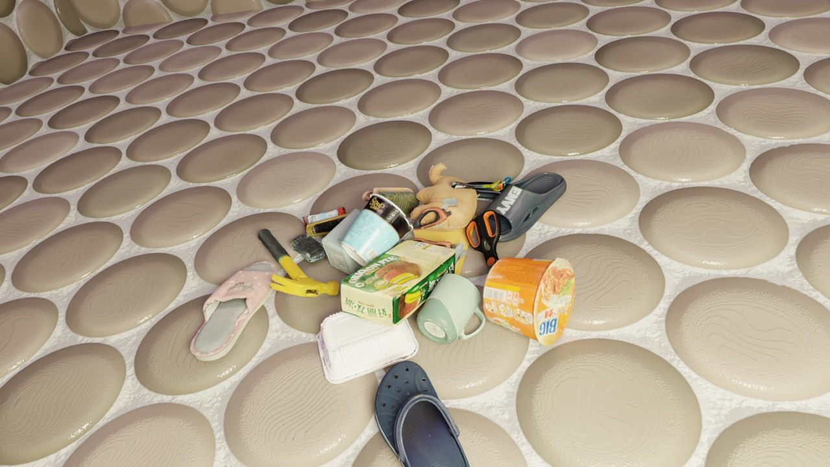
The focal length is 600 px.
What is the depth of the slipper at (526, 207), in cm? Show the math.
Edge pixels: (499, 241), (563, 177)
Real size parallel to the image plane ≈ 19.7 cm
Size in pixels = sqrt((563 - 499)^2 + (241 - 177)^2) = 91 px
Distance = focal length * real size / size in pixels = 600 * 19.7 / 91 = 129.9 cm
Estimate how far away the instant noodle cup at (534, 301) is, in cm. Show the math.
Edge pixels: (482, 301), (573, 301)
Real size parallel to the image plane ≈ 15.8 cm
Size in pixels = 573 - 482 = 91 px
Distance = focal length * real size / size in pixels = 600 * 15.8 / 91 = 104.2 cm
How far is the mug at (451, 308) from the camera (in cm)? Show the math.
Edge pixels: (449, 274), (449, 343)
Real size parallel to the image plane ≈ 12.5 cm
Size in pixels = 343 - 274 = 69 px
Distance = focal length * real size / size in pixels = 600 * 12.5 / 69 = 108.7 cm
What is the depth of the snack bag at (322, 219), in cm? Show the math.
Edge pixels: (303, 223), (345, 210)
Real size parallel to the image plane ≈ 10.5 cm
Size in pixels = sqrt((345 - 303)^2 + (223 - 210)^2) = 44 px
Distance = focal length * real size / size in pixels = 600 * 10.5 / 44 = 143.2 cm
